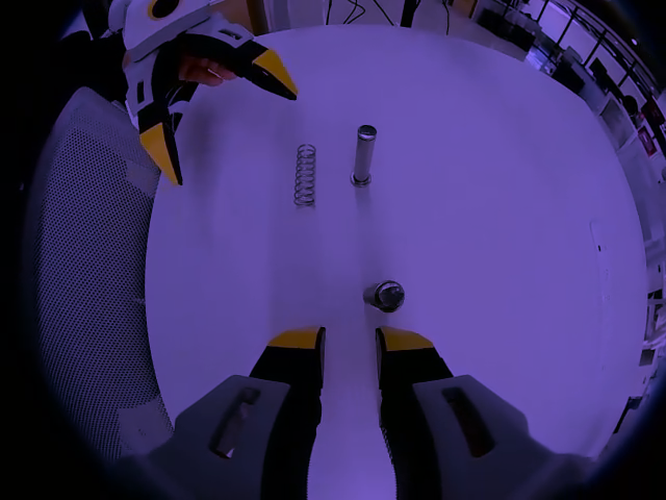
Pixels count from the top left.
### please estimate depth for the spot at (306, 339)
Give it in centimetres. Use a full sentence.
The spot at (306, 339) appears at a camera distance of 9.9 centimetres.

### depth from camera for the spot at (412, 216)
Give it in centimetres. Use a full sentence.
Seen from the camera, the spot at (412, 216) lies at a depth of 17.3 centimetres.

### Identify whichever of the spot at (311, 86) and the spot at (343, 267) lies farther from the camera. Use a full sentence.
Between the spot at (311, 86) and the spot at (343, 267), the greater distance from the camera belongs to the spot at (311, 86).

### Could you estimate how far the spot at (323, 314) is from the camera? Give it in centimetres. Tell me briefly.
The depth of the spot at (323, 314) is 14.8 centimetres.

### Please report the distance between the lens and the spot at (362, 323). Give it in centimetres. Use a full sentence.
The distance between the lens and the spot at (362, 323) is 14.6 centimetres.

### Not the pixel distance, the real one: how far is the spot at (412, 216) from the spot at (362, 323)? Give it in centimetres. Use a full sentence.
Going straight from the spot at (412, 216) to the spot at (362, 323) covers 9.3 centimetres.

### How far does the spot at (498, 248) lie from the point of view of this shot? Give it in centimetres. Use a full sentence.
From the viewpoint of this photo, the spot at (498, 248) is 16.6 centimetres away.

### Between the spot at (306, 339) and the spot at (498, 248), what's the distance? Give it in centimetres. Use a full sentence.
The 3D distance between the spot at (306, 339) and the spot at (498, 248) comes to 18.1 centimetres.

